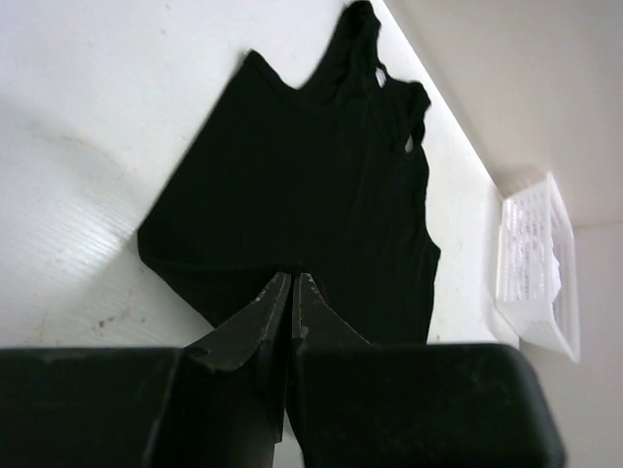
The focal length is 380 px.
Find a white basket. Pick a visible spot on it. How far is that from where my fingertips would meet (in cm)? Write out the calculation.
Where the fingertips would meet: pixel (292, 281), depth ~ 14.9 cm
White basket: pixel (535, 229), depth ~ 77.6 cm
Ahead = object depth - fingertip depth = 77.6 - 14.9 = 62.7 cm
Right of the fingertips ~ 48.3 cm
Down from the fingertips ~ -3.7 cm
Straight-line distance = sqrt(ahead**2 + right**2 + down**2) = sqrt(62.7**2 + 48.3**2 + (-3.7)**2) = 79.2 cm
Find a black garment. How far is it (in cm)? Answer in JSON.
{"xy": [299, 179], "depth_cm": 38.3}
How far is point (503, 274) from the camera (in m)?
0.77
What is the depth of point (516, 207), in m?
0.83
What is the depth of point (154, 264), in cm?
26.1
